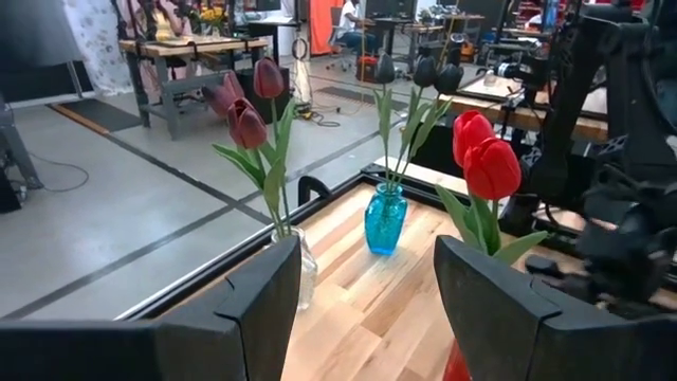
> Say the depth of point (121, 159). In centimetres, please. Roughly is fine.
291
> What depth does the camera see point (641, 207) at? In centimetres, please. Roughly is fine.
38
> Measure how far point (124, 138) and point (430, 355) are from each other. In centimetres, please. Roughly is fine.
372
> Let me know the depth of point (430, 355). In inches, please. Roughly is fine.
18
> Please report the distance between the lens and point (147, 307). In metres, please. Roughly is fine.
0.49
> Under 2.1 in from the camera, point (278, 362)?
No.
